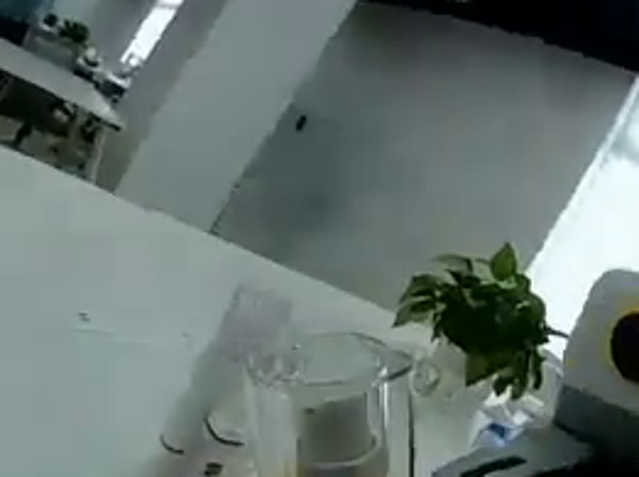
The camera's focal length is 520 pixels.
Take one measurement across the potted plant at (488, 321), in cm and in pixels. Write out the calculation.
Actual size ≈ 25.5 cm
Edge pixels: (436, 351), (534, 296)
Size in the image = √((534 − 436)² + (351 − 296)²) = 112 px
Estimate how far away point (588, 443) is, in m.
0.166
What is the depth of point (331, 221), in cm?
336.6
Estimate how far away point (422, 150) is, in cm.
312.0
